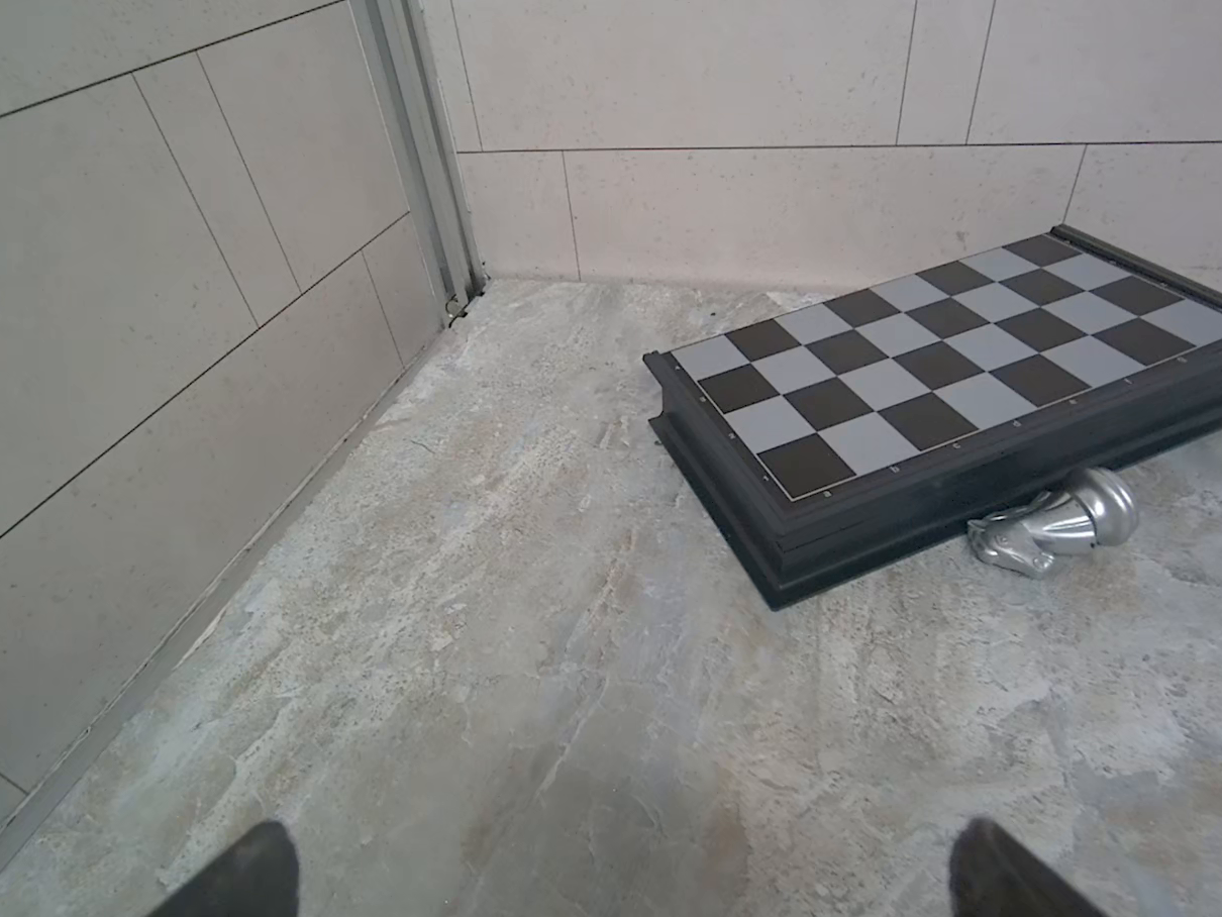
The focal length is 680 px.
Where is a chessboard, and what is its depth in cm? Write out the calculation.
Pixel: (858, 396)
Endpoints: (689, 480), (1209, 290)
Size in pixels = √((1209 − 689)² + (480 − 290)²) = 554 px
Physical size ≈ 25.3 cm
Depth = focal length × physical size / size in pixels = 680 × 25.3 / 554 = 31.1 cm
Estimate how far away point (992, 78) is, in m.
0.363
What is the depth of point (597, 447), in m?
0.339
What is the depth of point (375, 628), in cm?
27.3
